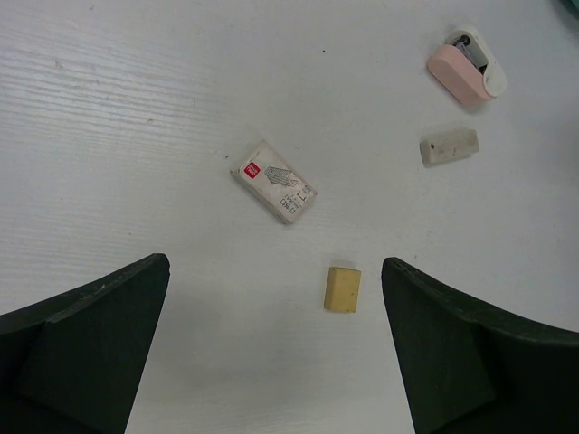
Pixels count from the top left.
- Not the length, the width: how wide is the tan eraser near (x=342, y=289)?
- approximately 0.025 m
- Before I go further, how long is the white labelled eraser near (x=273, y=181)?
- approximately 0.051 m
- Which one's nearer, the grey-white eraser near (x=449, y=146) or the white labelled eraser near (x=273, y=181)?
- the white labelled eraser
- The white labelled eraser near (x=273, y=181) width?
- approximately 0.031 m
